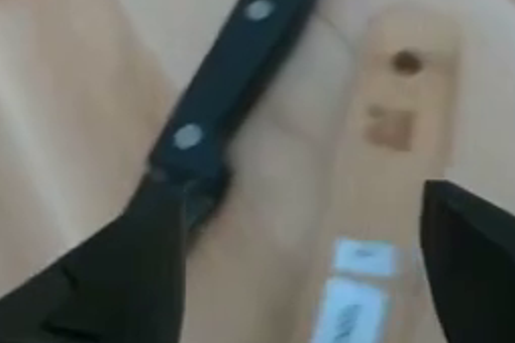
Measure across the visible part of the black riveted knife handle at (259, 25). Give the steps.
Real size ≈ 1.9 cm
Opposite edges: (232, 11), (292, 43)
Size in pixels = √((292 − 232)² + (43 − 11)²) = 68 px
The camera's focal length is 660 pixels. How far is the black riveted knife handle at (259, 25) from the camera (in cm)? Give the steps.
Depth = focal length × real size ÷ size in pixels = 660 × 1.9 ÷ 68 = 18.4 cm
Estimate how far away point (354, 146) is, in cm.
16.2
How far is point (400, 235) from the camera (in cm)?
14.9
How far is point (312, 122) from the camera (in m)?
0.168
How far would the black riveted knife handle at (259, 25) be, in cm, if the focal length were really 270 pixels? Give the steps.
Depth = focal length × real size ÷ size in pixels = 270 × 1.9 ÷ 68 = 7.5 cm
